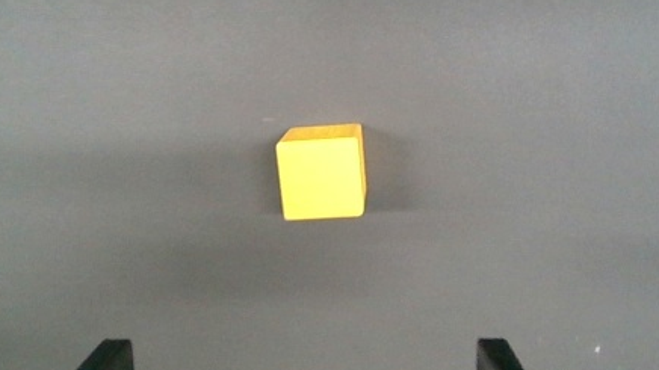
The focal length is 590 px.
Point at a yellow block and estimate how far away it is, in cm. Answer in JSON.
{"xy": [319, 157], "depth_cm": 35.3}
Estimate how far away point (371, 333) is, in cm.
43.0
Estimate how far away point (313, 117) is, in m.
0.398
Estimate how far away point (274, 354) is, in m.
0.440
